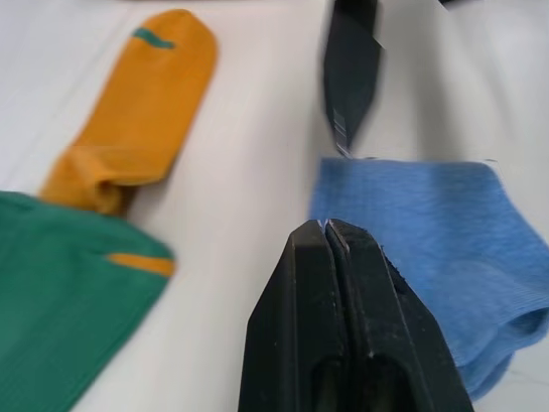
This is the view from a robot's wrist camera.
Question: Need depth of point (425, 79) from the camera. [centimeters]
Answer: 22.8 centimetres

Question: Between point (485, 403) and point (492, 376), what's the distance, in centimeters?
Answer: 1.0 centimetres

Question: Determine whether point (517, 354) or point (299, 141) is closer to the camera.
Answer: point (517, 354)

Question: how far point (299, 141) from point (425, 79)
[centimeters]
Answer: 8.3 centimetres

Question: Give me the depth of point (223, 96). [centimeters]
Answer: 26.1 centimetres

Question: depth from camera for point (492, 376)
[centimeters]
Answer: 13.6 centimetres

